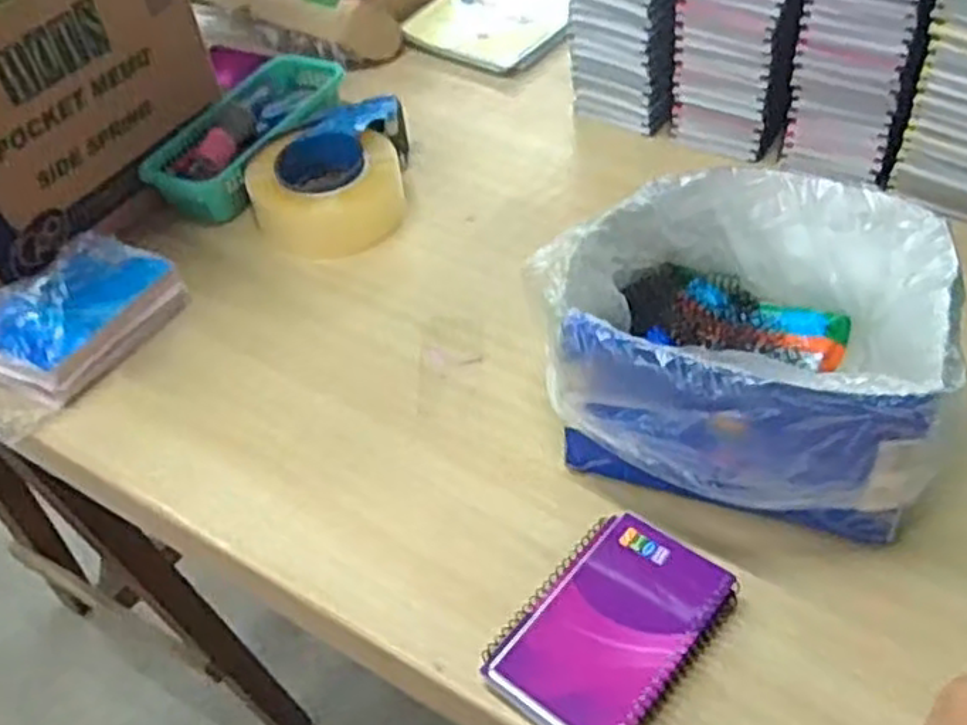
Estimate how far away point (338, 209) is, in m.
0.751
